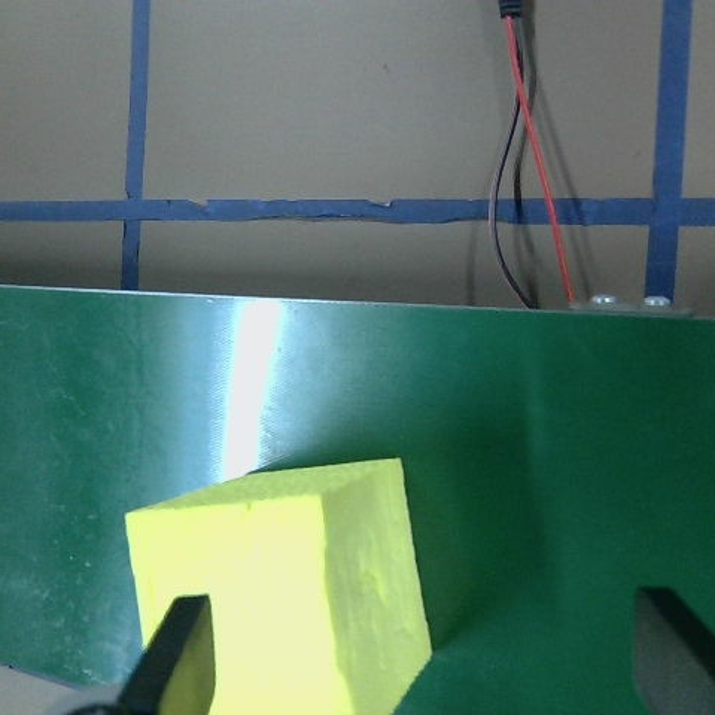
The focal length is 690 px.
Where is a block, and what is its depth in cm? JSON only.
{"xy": [300, 554], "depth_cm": 16.8}
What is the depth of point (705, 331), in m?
0.18
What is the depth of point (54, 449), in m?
0.27
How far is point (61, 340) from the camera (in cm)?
27.1
